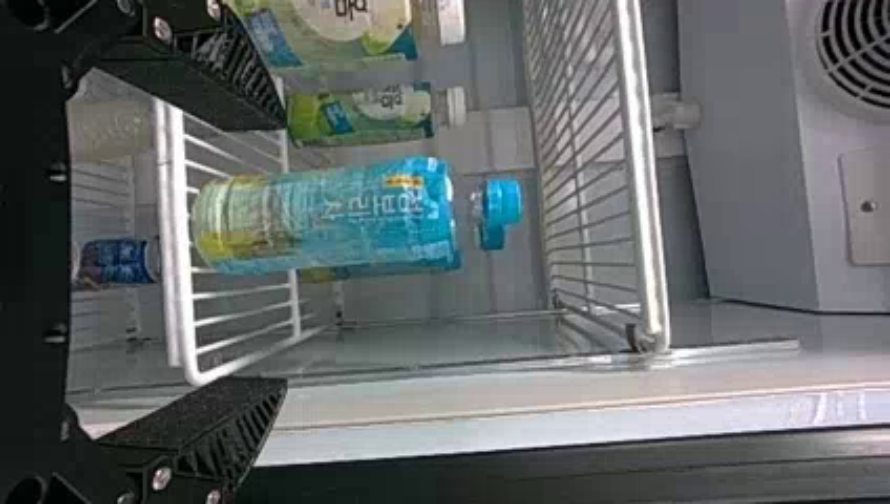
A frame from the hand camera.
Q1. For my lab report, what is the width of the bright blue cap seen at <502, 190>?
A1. 23mm

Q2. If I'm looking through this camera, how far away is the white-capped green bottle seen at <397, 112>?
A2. 439mm

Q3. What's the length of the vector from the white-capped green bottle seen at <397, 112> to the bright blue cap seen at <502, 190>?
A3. 193mm

